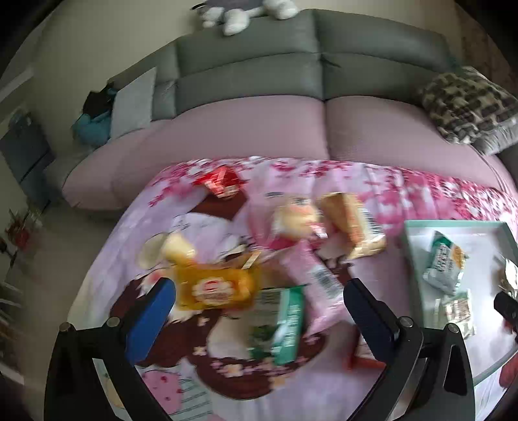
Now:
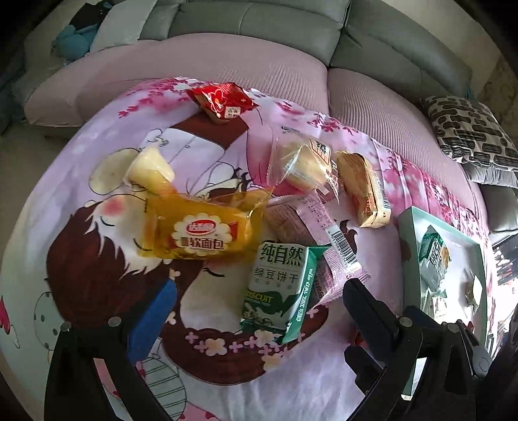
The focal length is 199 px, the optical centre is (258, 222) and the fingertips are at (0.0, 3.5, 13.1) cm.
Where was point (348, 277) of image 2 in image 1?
[334, 306]
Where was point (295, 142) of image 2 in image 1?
[278, 205]
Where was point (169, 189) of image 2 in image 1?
[192, 262]
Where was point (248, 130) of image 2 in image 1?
[249, 199]
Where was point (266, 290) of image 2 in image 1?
[261, 325]
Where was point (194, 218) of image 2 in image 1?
[205, 280]
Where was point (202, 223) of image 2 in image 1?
[212, 283]
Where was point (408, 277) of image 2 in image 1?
[414, 293]
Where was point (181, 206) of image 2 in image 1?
[197, 273]
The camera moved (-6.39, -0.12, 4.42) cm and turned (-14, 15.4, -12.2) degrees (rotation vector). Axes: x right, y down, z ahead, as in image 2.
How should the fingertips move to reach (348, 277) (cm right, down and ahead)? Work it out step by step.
In image 1: (334, 306)
Lens distortion: large, but it has little effect on this depth
Corrected for the turn = (334, 306) rotated by (14, -15.4, 12.2) degrees = (262, 257)
Shift in x = 262 − 348 = -86 px
Pixels from centre = 262 − 258 = 4 px
Depth = (focal length × move right − pixels from centre × move ahead) / shift = (199 × (-6.39) − 4 × 4.42) / (-86) = (-1271.61 − 17.68) / (-86) = -1289.29 / (-86) = 15.0 cm
Right of the camera ≈ 7.5 cm
Down from the camera ≈ 4.5 cm
Offset = (right, down, depth) − fingertips = (7.5, 4.5, 15.0) − (0.0, 3.5, 13.1) = (7.5, 1.0, 1.9) cm
Is that point where the fingertips would close? no
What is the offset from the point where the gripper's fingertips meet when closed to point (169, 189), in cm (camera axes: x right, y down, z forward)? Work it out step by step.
In image 1: (192, 262)
Lens distortion: small
Corrected for the turn = (192, 262) rotated by (14, -15.4, 12.2) degrees = (124, 192)
Shift in x = 124 − 169 = -45 px
Pixels from centre = 124 − 258 = -134 px
Depth = (focal length × move right − pixels from centre × move ahead) / shift = (199 × (-6.39) − (-134) × 4.42) / (-45) = (-1271.61 − (-592.28)) / (-45) = -679.33 / (-45) = 15.1 cm
Right of the camera ≈ -7.3 cm
Down from the camera ≈ -2.7 cm
Offset = (right, down, depth) − fingertips = (-7.3, -2.7, 15.1) − (0.0, 3.5, 13.1) = (-7.3, -6.2, 2.0) cm
Is that point where the fingertips would close? no
